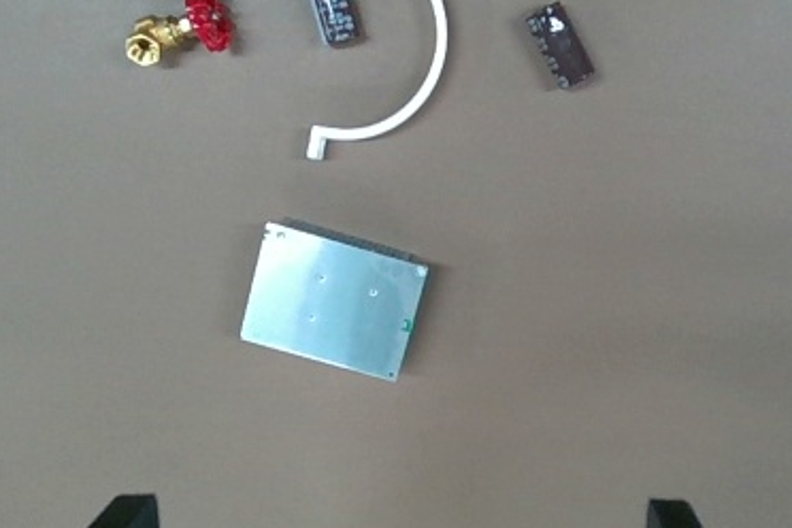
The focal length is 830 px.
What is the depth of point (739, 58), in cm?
64.6
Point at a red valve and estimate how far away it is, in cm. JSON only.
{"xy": [207, 11], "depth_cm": 60.8}
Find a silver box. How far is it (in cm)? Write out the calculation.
Location: (335, 297)
Edge pixels: (254, 276), (414, 321)
Size in pixels = sqrt((414 - 254)^2 + (321 - 276)^2) = 166 px
Physical size ≈ 13.1 cm
Distance from the camera = focal length * physical size / size in pixels = 830 * 13.1 / 166 = 65.5 cm
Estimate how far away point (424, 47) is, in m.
0.65
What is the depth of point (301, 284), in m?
0.65
